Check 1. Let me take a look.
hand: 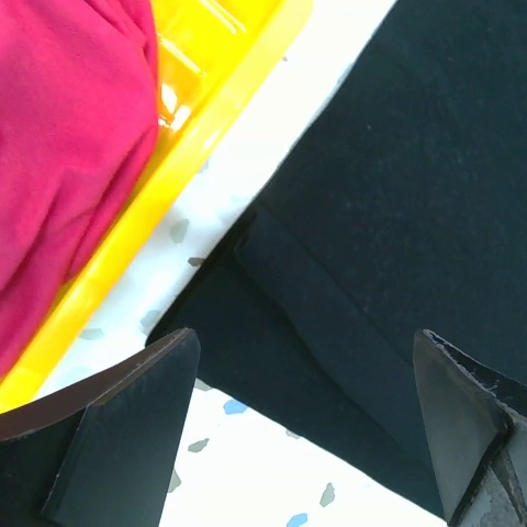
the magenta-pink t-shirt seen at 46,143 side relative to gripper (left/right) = Left.
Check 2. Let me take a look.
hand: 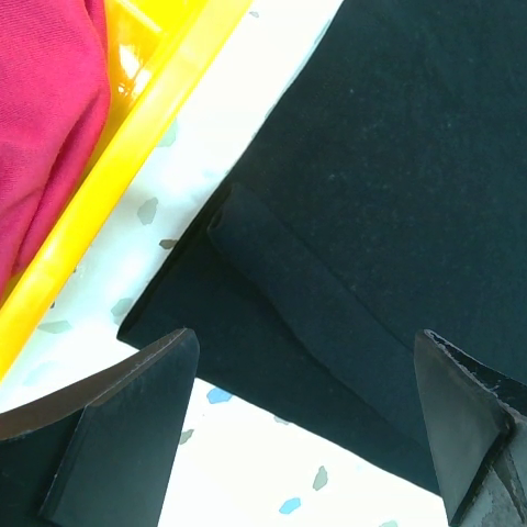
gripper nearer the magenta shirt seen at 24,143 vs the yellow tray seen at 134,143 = The yellow tray.
